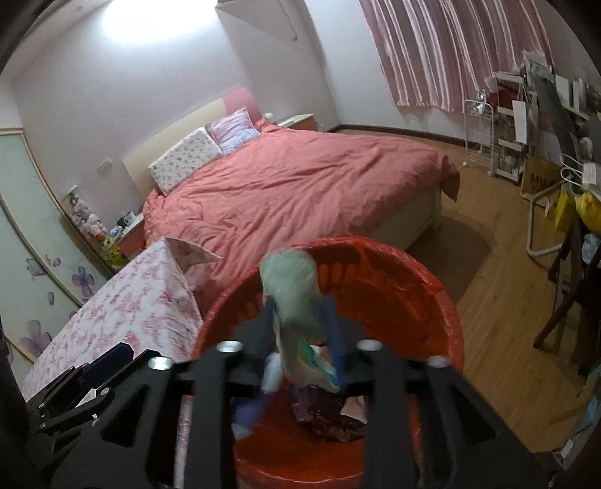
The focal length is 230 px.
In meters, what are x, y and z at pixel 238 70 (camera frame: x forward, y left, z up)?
(1.904, 0.665, 1.877)

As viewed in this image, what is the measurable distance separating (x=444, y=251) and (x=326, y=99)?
8.298 feet

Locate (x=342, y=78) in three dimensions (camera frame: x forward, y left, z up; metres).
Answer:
(2.279, -0.504, 2.050)

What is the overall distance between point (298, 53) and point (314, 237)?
8.936 feet

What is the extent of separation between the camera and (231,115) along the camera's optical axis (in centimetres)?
201.2

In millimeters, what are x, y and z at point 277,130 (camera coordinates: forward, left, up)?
(1950, 212, 1060)

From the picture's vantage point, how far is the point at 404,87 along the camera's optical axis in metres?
1.720

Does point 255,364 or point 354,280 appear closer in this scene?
point 255,364

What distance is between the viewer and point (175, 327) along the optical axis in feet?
0.893

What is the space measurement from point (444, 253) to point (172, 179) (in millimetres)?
2112

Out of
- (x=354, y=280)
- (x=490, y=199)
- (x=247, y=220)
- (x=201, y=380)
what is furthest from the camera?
(x=490, y=199)

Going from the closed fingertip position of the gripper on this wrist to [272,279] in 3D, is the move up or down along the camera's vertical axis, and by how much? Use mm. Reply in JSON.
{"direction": "up", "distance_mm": 19}

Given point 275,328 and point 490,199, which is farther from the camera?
point 490,199

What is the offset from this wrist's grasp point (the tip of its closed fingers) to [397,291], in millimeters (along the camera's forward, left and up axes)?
(108, -105, -14)

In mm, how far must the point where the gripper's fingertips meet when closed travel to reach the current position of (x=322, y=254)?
164

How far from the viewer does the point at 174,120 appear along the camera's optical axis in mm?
1810

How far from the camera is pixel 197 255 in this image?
0.565 meters

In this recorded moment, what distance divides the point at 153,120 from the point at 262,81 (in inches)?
49.07

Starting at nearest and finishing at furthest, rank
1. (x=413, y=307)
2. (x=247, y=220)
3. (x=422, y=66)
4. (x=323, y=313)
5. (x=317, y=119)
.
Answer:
(x=323, y=313) < (x=413, y=307) < (x=247, y=220) < (x=422, y=66) < (x=317, y=119)

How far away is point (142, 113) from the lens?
158.6 cm

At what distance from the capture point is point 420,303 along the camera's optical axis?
0.673 ft

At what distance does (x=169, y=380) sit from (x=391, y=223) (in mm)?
881

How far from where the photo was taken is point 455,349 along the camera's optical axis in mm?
141

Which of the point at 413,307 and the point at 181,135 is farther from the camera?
the point at 181,135

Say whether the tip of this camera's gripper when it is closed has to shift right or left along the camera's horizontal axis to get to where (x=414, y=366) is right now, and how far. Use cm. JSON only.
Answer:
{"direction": "right", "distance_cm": 4.0}

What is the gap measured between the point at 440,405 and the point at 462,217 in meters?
1.431

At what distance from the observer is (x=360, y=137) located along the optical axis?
1217 millimetres
